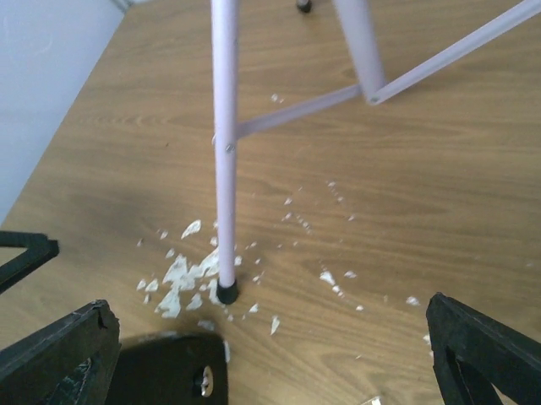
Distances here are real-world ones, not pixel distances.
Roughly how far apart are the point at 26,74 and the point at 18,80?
1.9 cm

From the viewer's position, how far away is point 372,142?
0.30 metres

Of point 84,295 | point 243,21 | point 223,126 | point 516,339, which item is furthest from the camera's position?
point 243,21

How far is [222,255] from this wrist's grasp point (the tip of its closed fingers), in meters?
0.17

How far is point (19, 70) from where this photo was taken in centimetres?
58.9

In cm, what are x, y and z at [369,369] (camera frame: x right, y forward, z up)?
(6.9, 23.1, -11.7)

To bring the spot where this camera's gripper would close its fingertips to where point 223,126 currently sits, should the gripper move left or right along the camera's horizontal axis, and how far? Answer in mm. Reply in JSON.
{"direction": "left", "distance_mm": 28}

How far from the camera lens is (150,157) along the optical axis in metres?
0.44

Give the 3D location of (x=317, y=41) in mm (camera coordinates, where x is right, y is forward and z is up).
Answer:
(54, 391, 193)

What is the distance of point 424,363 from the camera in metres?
0.22

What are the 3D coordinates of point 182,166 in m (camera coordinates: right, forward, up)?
(-0.111, 0.408, 0.046)

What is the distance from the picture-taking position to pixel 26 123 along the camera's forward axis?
0.60m

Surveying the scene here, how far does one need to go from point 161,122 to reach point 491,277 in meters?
0.42

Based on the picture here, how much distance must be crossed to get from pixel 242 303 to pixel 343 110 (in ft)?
0.69

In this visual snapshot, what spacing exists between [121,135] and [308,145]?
31.7 centimetres

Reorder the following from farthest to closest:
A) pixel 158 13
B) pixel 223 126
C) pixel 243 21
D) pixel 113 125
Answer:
pixel 158 13, pixel 113 125, pixel 243 21, pixel 223 126

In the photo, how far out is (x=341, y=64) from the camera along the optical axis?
35.9cm

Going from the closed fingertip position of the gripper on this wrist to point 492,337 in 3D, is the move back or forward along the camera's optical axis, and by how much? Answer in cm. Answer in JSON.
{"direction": "back", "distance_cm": 2.8}

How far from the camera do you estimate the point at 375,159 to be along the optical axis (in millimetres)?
295

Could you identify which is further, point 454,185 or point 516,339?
point 454,185

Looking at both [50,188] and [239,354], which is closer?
[239,354]

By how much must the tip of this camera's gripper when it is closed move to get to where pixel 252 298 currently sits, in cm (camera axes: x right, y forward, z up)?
(-1.8, 19.8, -5.1)

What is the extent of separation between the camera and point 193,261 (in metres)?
0.34

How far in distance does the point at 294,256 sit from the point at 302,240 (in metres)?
0.02

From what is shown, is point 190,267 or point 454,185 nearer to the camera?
point 454,185

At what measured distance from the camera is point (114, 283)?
37.8cm

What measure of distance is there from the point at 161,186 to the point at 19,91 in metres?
0.41
